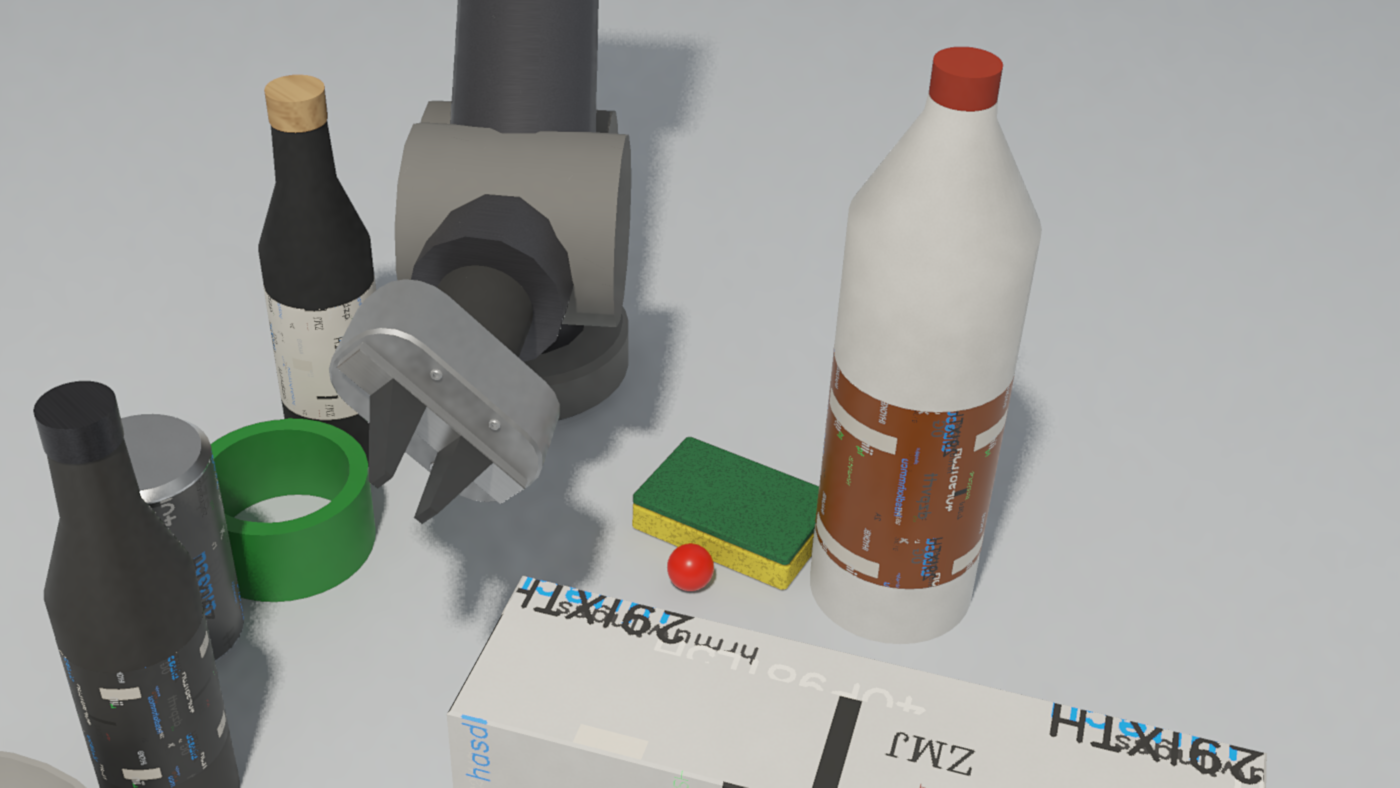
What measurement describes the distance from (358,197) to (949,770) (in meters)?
0.873

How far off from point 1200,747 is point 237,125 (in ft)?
3.357

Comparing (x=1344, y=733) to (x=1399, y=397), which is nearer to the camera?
(x=1344, y=733)

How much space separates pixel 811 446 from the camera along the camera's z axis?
97.7cm

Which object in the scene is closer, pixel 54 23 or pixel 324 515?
pixel 324 515

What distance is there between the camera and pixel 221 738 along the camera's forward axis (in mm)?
728

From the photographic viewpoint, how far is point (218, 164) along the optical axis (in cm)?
121.4

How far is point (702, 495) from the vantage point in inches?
35.44

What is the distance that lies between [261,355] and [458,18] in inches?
11.22

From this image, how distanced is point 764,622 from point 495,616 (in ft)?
0.465

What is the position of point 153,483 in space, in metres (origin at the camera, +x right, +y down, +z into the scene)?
(-0.251, 0.041, 0.747)

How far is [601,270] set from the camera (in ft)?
2.579

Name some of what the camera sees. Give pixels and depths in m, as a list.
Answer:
- bottle [923, 363]: 0.740 m

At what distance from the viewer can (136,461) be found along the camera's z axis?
0.759 meters

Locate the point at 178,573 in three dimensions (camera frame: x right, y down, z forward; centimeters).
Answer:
(-21.4, 7.4, 66.7)

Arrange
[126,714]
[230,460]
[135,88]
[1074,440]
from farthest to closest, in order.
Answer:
1. [135,88]
2. [1074,440]
3. [230,460]
4. [126,714]

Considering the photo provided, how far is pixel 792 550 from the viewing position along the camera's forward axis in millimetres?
868

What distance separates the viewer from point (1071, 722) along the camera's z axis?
16.38 inches
